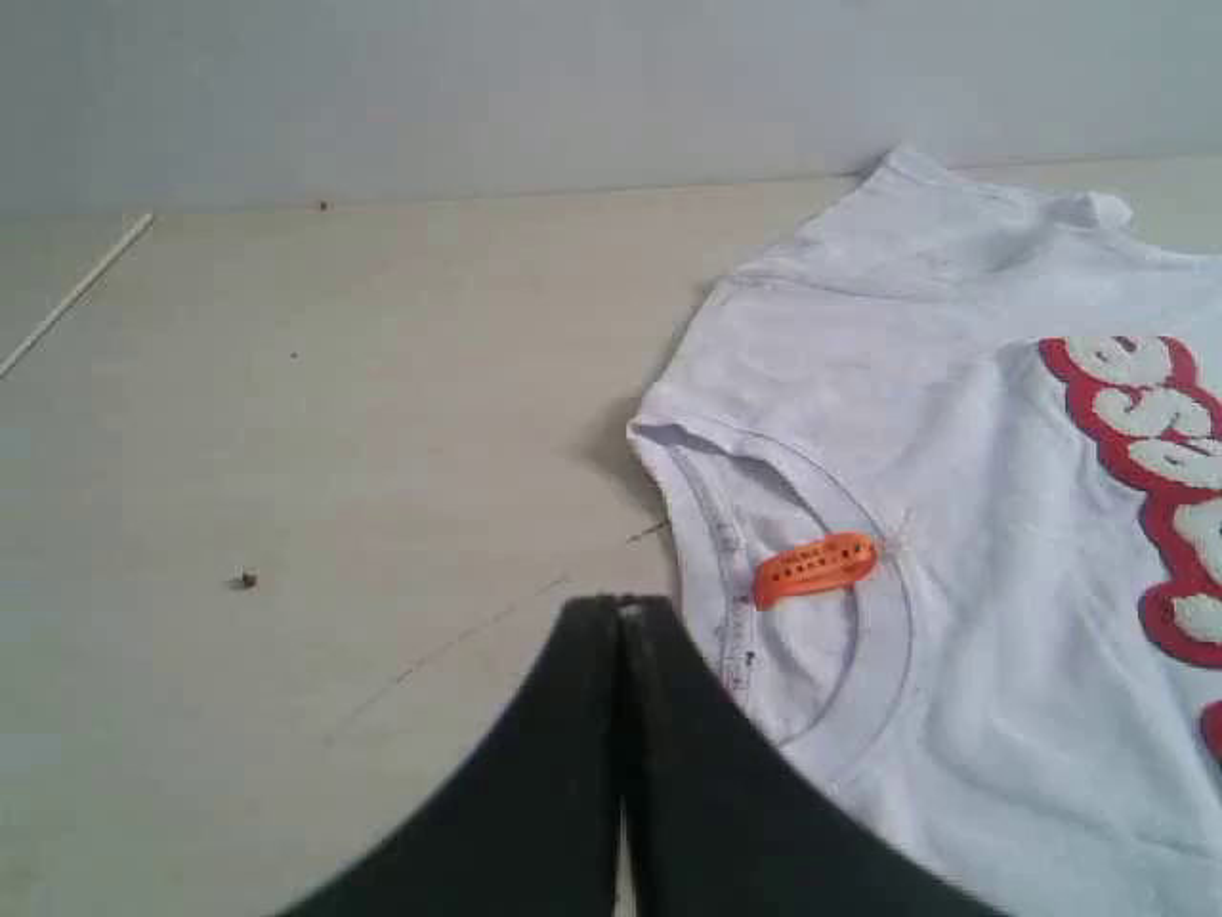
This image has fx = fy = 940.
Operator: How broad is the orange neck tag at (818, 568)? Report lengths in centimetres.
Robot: 1.9 centimetres.
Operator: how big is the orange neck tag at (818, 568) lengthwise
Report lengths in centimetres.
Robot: 5.2 centimetres.
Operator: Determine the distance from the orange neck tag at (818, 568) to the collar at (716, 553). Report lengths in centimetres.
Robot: 4.2 centimetres.
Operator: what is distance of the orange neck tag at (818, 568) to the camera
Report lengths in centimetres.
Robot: 35.1 centimetres.
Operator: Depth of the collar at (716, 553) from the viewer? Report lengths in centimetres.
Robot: 37.4 centimetres.
